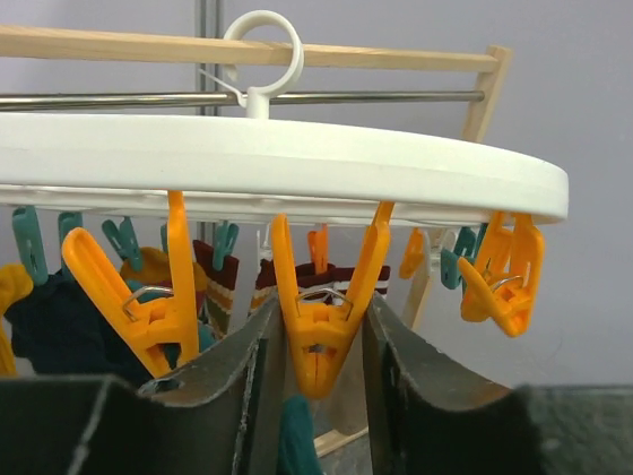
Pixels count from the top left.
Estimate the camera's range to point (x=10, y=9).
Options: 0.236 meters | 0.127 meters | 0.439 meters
0.439 meters
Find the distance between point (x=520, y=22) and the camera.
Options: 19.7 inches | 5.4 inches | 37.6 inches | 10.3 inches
19.7 inches
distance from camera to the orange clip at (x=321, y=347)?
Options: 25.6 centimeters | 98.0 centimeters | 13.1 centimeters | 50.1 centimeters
13.1 centimeters
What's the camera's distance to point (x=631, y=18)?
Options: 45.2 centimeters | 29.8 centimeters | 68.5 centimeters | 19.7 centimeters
45.2 centimeters
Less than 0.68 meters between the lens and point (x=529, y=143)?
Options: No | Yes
Yes
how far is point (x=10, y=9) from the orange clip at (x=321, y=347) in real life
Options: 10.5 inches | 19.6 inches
19.6 inches
